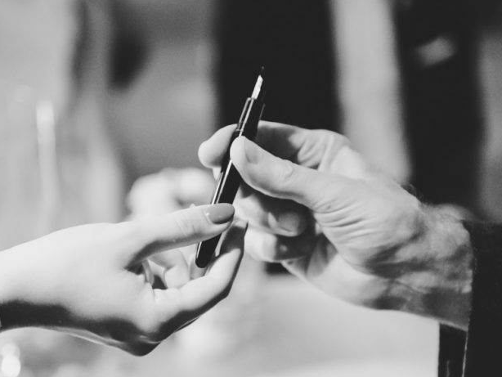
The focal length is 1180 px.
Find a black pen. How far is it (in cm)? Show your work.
Location: (228, 168)
Opposite edges: (200, 267), (262, 69)
Span in pixels = sqrt((262 - 200)^2 + (267 - 69)^2) = 207 px
True span: about 12.8 cm
Depth = focal length * true span / span in pixels = 1180 * 12.8 / 207 = 73.0 cm
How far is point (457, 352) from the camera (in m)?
0.794
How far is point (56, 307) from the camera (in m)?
0.692
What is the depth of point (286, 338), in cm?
93.6
